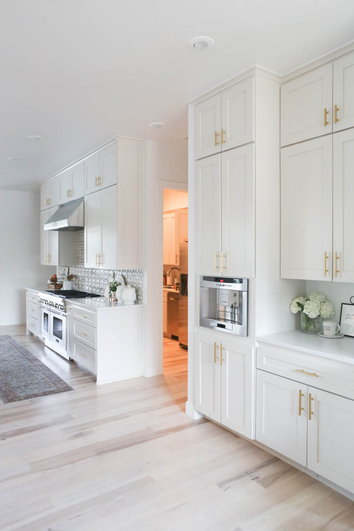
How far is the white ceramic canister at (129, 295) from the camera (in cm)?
450.0
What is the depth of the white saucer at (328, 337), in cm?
267.9
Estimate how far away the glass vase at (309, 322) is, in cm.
284.0
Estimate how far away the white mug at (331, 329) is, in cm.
267.6
